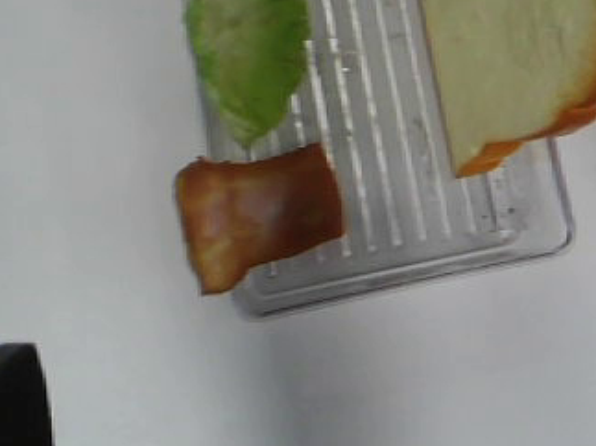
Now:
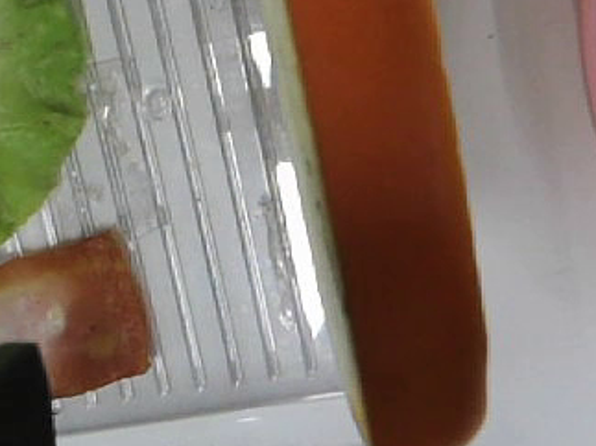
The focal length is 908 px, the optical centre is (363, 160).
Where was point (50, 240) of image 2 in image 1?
[276, 151]
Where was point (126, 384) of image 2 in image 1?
[323, 251]
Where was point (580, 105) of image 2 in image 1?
out of view
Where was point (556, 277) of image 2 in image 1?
out of view
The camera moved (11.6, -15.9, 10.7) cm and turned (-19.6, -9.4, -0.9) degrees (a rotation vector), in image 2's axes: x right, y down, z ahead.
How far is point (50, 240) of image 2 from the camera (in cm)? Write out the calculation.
Match in image 1: (276, 151)
Lens distortion: small
Without the rotation = (276, 151) rotated by (19.6, 9.4, 0.9) degrees = (429, -174)
Shift in y = -174 - 240 = -414 px
Pixels from centre = -174 - 160 = -334 px
Depth = (focal length · move down - pixels from centre · move ahead) / shift = (908 · (-15.9) - (-334) · 10.7) / (-414) = (-14437.2 - (-3573.8)) / (-414) = -10863.4 / (-414) = 26.2 cm
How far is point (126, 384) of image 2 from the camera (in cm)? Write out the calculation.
Match in image 1: (323, 251)
Lens distortion: small
Without the rotation = (323, 251) rotated by (19.6, 9.4, 0.9) degrees = (476, -65)
Shift in y = -65 - 384 = -449 px
Pixels from centre = -65 - 160 = -225 px
Depth = (focal length · move down - pixels from centre · move ahead) / shift = (908 · (-15.9) - (-225) · 10.7) / (-449) = (-14437.2 - (-2407.5)) / (-449) = -12029.7 / (-449) = 26.8 cm
